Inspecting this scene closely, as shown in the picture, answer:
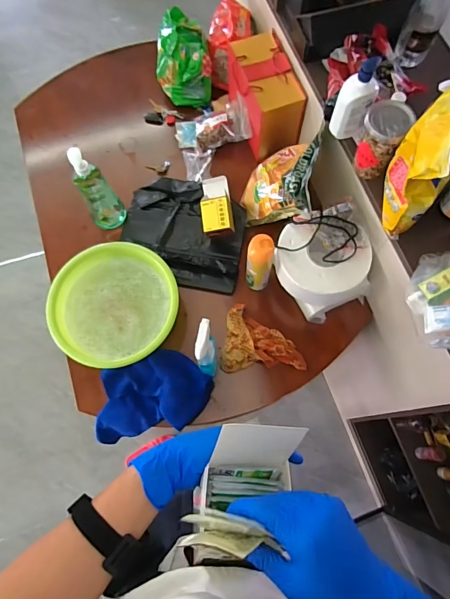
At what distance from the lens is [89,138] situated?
136.6 centimetres

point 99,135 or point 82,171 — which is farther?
point 99,135

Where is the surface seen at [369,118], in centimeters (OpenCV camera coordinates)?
(29.4, -36.6, 80.1)

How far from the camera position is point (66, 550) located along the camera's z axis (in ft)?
1.116

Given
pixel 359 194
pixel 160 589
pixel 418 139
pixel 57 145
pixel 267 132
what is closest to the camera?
pixel 160 589

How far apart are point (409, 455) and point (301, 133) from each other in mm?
1030

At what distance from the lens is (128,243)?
1.071 m

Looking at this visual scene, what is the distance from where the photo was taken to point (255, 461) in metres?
0.388

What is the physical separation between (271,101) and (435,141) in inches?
20.42

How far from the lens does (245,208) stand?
113.4cm

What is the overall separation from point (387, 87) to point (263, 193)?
373 millimetres

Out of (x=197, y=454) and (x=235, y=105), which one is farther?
(x=235, y=105)

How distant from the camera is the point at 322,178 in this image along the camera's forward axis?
42.53 inches

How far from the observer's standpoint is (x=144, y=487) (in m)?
0.378

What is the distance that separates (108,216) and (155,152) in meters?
0.287

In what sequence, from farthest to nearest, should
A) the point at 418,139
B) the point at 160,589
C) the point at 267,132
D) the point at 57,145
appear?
the point at 57,145
the point at 267,132
the point at 418,139
the point at 160,589

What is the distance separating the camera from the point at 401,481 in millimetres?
1388

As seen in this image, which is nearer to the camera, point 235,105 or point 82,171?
point 82,171

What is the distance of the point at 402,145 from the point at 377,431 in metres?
1.084

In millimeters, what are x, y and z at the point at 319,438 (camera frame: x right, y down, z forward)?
(410, 600, 1634)

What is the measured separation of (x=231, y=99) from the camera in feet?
4.088

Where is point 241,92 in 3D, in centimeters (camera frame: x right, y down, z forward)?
(4.8, -58.2, 111.5)

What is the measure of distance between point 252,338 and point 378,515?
1.005 metres
